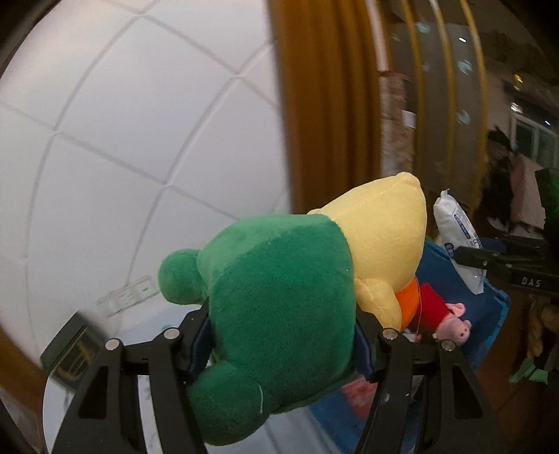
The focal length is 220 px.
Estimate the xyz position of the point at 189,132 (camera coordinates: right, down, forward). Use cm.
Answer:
(-27.0, -31.1, 56.1)

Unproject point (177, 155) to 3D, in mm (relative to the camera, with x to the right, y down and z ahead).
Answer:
(-307, -241, 572)

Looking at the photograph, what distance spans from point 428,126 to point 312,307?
1.426 metres

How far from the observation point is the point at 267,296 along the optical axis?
86 mm

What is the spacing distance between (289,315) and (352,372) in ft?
0.162

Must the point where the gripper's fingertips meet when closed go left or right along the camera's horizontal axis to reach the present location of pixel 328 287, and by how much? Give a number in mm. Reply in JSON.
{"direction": "right", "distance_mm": 22}

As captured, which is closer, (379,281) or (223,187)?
(379,281)

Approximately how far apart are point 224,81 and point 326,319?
72.2cm

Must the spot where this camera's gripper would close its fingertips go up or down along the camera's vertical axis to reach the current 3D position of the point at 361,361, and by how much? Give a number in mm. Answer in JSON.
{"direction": "down", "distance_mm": 20}

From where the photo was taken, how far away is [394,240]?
0.367ft

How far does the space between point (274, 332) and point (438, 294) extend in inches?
20.40

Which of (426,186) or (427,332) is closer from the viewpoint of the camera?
(427,332)

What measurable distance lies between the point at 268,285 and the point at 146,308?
82.0 centimetres

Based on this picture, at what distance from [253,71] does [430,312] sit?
86.5 cm

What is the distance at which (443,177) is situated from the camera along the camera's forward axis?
1.024m

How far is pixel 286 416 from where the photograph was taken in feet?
1.271

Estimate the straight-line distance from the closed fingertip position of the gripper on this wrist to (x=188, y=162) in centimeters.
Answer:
60.5

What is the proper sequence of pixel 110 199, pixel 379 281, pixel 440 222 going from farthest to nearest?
pixel 110 199, pixel 440 222, pixel 379 281

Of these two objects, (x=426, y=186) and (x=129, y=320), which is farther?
(x=426, y=186)

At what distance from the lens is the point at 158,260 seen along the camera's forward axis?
2.164ft

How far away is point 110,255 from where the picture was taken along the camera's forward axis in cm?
54.5

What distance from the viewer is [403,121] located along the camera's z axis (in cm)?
90.6

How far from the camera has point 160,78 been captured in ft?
1.410

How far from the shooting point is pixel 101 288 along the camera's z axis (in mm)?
548

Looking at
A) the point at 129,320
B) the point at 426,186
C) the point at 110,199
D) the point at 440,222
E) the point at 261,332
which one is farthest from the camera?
the point at 426,186

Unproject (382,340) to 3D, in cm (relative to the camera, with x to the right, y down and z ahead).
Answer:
(4.3, 4.4, 7.5)

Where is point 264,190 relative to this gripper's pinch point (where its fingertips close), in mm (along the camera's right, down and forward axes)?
(-53, -205, 674)
